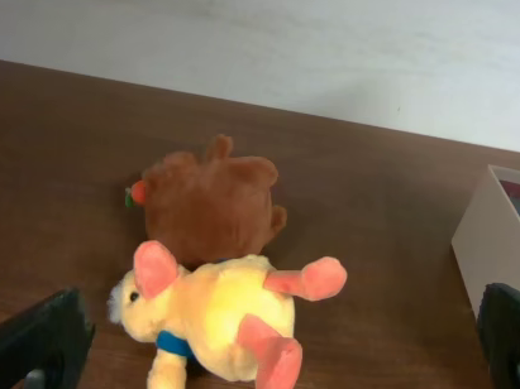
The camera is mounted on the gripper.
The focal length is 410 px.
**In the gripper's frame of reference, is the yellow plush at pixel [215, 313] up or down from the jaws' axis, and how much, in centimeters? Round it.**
To bring the jaws onto the yellow plush at pixel [215, 313] vertically in the wrist view, the gripper should travel 10 cm down.

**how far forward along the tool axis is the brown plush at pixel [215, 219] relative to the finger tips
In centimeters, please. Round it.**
Depth-wise, along the approach, the brown plush at pixel [215, 219] lies in front of the fingers by 17 cm.

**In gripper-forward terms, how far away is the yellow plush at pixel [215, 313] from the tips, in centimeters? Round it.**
The fingertips would draw even with the yellow plush at pixel [215, 313] after a forward move of 9 cm.

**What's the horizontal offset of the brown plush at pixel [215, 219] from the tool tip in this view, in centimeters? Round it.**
Lining my fingers up with the brown plush at pixel [215, 219] takes a sideways move of 5 cm left.

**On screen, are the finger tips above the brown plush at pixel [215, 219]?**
No.

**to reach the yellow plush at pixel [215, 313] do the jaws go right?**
no

